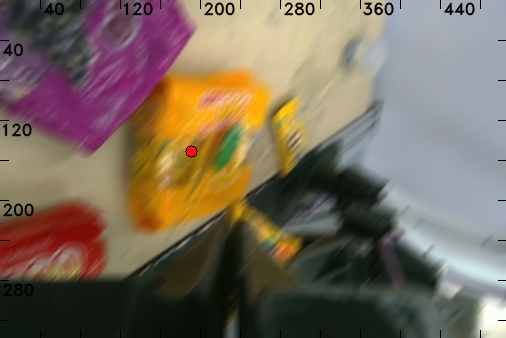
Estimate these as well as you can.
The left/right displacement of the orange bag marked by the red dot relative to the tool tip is 48 mm to the left.
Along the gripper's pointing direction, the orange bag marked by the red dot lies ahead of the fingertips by 125 mm.
